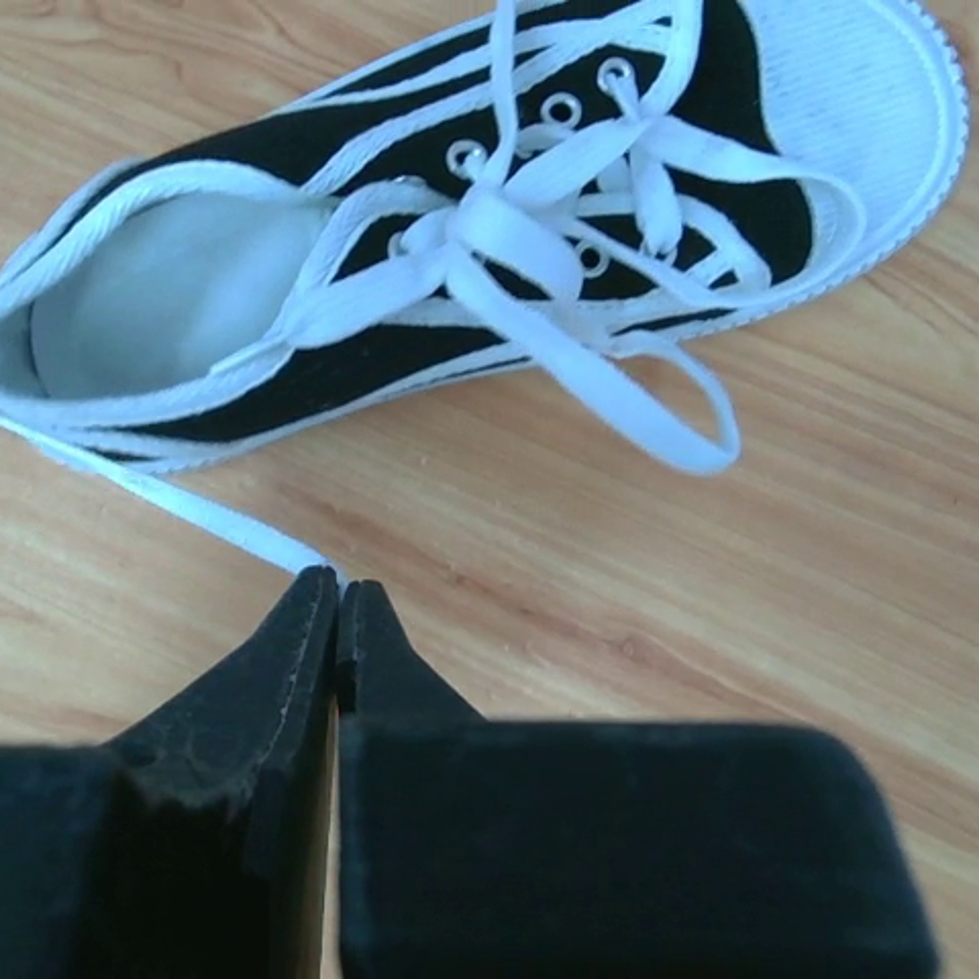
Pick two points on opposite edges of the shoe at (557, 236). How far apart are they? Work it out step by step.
Actual size ≈ 20.0 cm
Edge pixels: (31, 236), (910, 236)
Apparent size = 910 - 31 = 879 px
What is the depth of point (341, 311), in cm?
17.6
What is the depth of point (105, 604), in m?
0.276
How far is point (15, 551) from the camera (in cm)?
27.7
